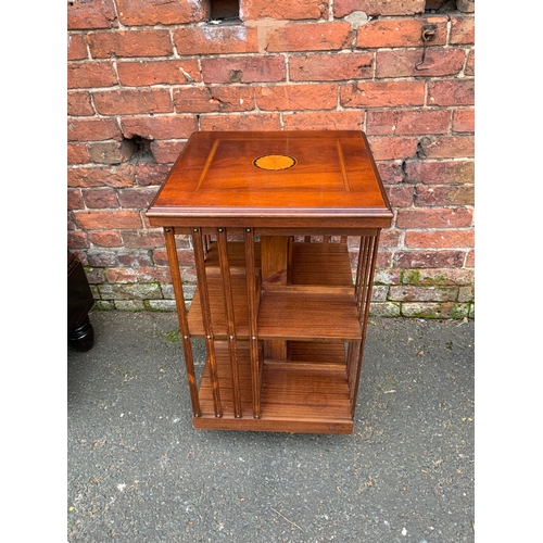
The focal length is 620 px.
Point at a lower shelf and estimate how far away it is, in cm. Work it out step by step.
Position in the image: (279, 396)
Endpoints: (200, 393), (349, 400)
Size in the image = √((349 - 200)² + (400 - 393)²) = 149 px
True size ≈ 38.0 cm
Depth = focal length · true size / size in the image = 620 · 38.0 / 149 = 158.1 cm
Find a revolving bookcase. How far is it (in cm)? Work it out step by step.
Position in the image: (275, 274)
Endpoints: (273, 133), (277, 430)
Size in the image = √((277 - 273)² + (430 - 133)²) = 297 px
True size ≈ 69.5 cm
Depth = focal length · true size / size in the image = 620 · 69.5 / 297 = 145.1 cm
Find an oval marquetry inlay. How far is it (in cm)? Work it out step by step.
Position in the image: (275, 162)
Endpoints: (253, 162), (295, 161)
Size in the image = √((295 - 253)² + (162 - 161)²) = 42 px
True size ≈ 9.5 cm
Depth = focal length · true size / size in the image = 620 · 9.5 / 42 = 140.2 cm
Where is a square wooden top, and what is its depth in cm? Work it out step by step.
Position in the image: (273, 182)
Endpoints: (162, 187), (379, 180)
Size in the image = √((379 - 162)² + (187 - 180)²) = 217 px
True size ≈ 45.7 cm
Depth = focal length · true size / size in the image = 620 · 45.7 / 217 = 130.6 cm
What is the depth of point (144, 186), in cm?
181.3
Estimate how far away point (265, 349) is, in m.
1.669
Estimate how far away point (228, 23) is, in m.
1.570
